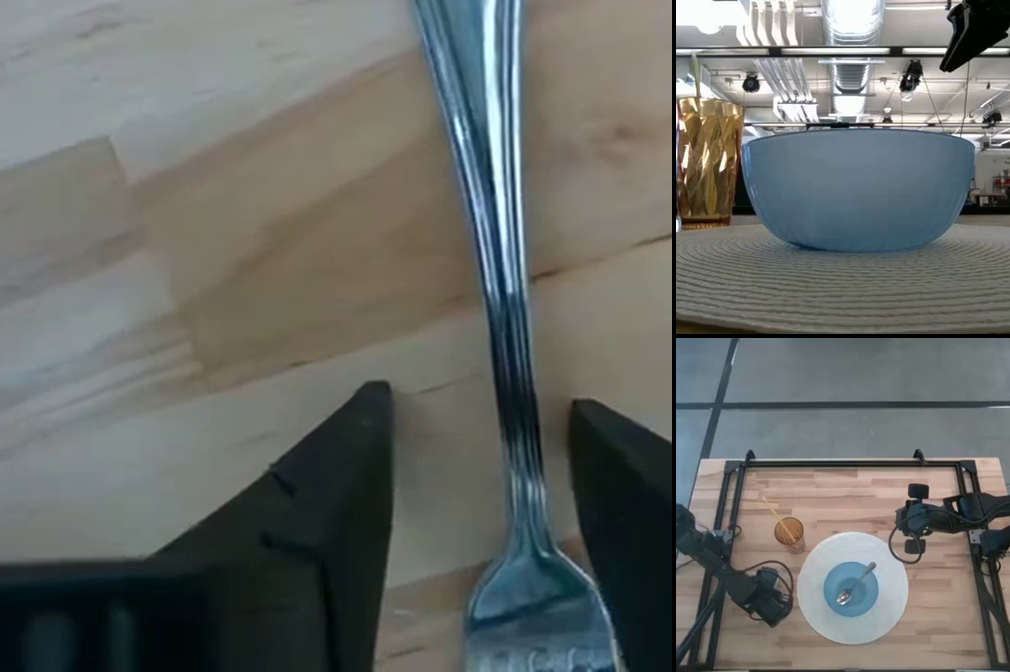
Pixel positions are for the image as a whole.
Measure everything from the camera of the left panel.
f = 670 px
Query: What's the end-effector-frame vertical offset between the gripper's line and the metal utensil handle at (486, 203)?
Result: Up 3.6 cm.
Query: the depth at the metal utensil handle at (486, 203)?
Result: 9.9 cm.
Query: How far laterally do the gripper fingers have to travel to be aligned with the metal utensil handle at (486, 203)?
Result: Left 0.1 cm.
